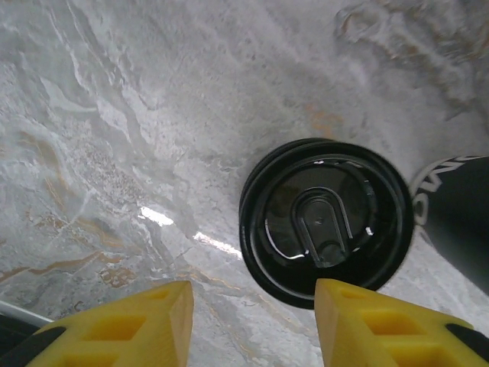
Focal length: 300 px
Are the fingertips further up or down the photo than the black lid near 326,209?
down
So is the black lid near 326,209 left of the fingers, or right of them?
right
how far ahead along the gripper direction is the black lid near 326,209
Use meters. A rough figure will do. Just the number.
0.08
